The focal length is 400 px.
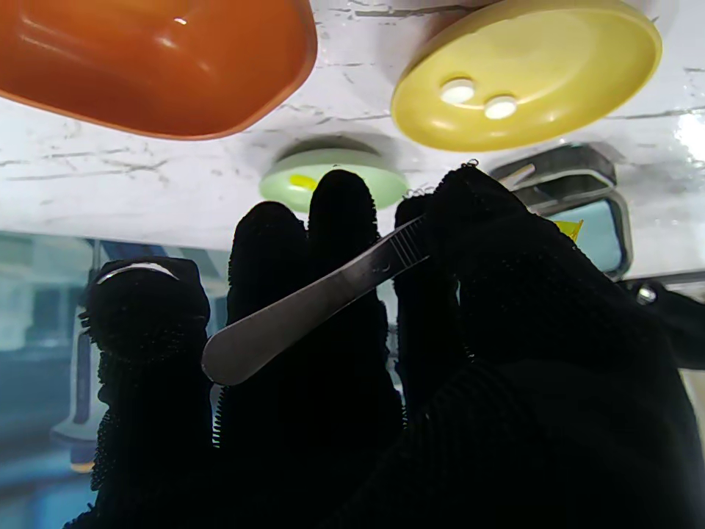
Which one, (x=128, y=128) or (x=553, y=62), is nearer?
(x=128, y=128)

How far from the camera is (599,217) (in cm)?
28.7

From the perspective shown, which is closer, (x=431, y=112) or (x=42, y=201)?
(x=431, y=112)

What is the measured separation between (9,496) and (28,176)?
0.432 meters

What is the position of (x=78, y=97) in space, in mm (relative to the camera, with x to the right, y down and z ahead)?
(-90, -55, 134)

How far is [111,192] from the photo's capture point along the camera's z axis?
31.3cm

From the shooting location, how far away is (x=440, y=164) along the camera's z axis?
0.877 feet

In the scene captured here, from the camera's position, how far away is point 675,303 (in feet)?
1.318

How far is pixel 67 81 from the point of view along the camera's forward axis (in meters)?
0.132

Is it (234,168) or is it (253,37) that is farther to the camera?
(234,168)

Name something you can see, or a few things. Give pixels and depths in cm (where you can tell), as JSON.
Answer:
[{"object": "tweezers", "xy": [319, 294]}, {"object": "orange dish", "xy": [113, 59], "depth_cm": 13.6}]

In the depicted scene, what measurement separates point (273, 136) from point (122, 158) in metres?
0.104

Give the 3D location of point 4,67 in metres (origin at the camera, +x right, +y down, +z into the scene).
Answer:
(-0.103, -0.058, 0.120)

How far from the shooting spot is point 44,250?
1.886 feet

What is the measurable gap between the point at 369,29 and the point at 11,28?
113 mm

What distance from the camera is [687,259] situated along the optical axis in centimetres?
62.6

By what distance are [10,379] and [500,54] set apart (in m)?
0.647

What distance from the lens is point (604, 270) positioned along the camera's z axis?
284 millimetres
